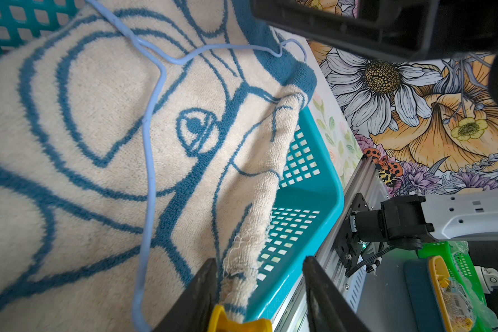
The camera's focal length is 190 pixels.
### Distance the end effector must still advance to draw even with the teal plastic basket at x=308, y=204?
14.2 cm.

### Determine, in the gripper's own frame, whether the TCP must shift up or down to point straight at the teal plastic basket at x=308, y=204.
Move the gripper down.

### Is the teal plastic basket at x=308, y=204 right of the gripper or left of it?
Right, no doubt.

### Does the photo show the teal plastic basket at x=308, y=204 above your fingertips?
Yes.

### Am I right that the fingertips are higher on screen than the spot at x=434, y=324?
Yes.

